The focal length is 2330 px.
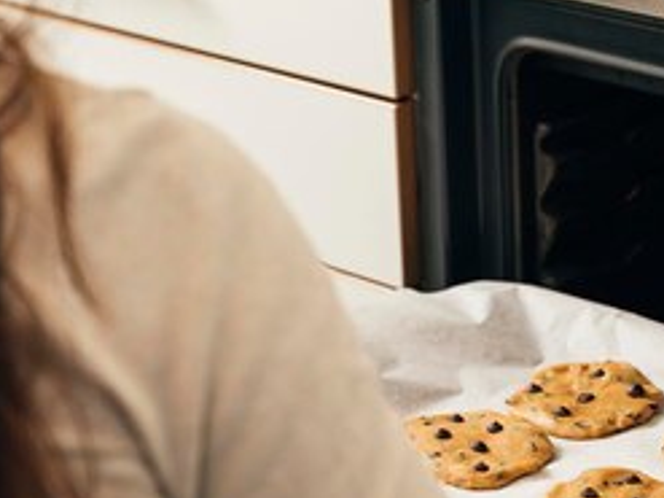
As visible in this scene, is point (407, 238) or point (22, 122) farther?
point (407, 238)

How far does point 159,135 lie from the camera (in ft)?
2.44

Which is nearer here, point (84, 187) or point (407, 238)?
point (84, 187)

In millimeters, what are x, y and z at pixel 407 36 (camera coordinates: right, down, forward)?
(58, -165, 1802)

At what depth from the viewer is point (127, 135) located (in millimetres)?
736

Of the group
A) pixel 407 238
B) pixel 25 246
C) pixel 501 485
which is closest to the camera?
pixel 25 246

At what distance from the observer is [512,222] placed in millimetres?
1822

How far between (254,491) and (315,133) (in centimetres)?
113

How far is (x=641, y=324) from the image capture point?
1.71 m

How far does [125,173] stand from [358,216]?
116 centimetres

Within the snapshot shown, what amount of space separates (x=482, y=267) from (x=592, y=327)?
6.1 inches

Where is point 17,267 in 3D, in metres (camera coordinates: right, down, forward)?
(-0.10, 0.01, 0.72)

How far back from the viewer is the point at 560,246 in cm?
183

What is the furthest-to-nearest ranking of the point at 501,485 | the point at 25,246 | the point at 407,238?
the point at 407,238
the point at 501,485
the point at 25,246

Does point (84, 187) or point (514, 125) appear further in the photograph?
point (514, 125)

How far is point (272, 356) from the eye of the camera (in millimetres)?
748

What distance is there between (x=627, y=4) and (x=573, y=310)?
253 millimetres

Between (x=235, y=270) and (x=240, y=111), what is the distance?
121cm

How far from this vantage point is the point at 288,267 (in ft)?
2.46

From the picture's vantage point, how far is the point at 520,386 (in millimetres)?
1692

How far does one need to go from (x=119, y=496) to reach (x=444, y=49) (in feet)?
3.48

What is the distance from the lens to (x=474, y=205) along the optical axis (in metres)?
1.84

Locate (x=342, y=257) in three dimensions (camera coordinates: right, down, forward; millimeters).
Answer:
(9, 7, 1925)
